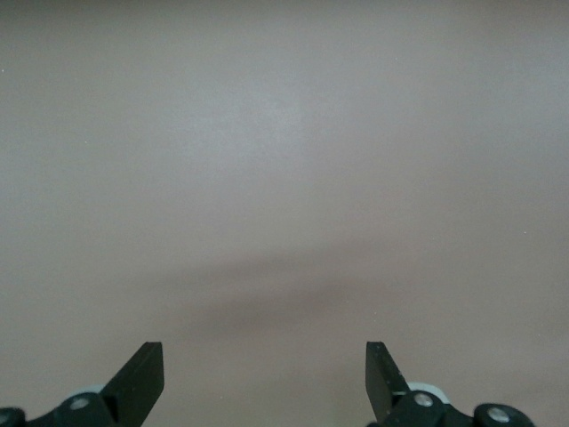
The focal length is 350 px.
### Estimate how far the spot at pixel (45, 40) lies from the spot at pixel (227, 136) in the physical scene.
A: 68.5 cm
B: 33.3 cm
C: 140.7 cm
D: 289.3 cm
B

### Distance of the spot at pixel (71, 371) relative to the spot at pixel (349, 286)?
A: 204.6 cm
B: 54.7 cm
C: 105.8 cm
B

### What's the spatial distance between the spot at pixel (440, 375) and the spot at pixel (426, 21)?
A: 48.8 cm
B: 68.4 cm
B

